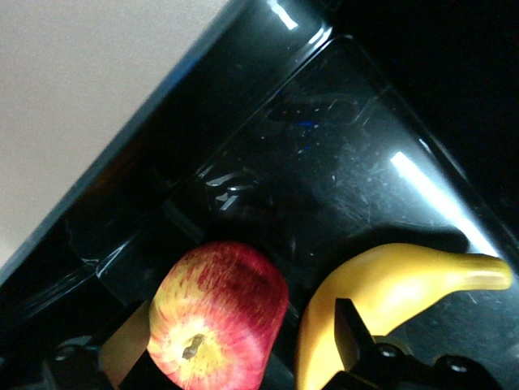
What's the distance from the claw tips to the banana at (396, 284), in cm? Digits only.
7.9
